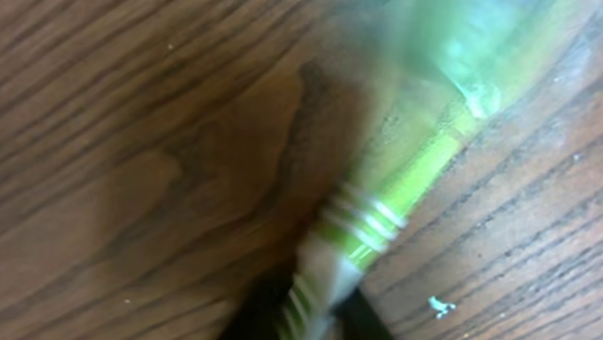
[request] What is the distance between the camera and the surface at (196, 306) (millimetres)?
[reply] 109 mm from the camera.
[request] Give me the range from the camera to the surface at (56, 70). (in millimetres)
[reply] It's about 89 mm away.
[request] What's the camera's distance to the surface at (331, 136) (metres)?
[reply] I'd estimate 0.087 m.
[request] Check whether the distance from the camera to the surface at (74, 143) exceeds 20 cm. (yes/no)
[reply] no
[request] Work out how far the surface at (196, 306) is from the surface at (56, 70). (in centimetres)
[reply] About 7.2 cm.
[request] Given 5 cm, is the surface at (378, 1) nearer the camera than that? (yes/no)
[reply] no
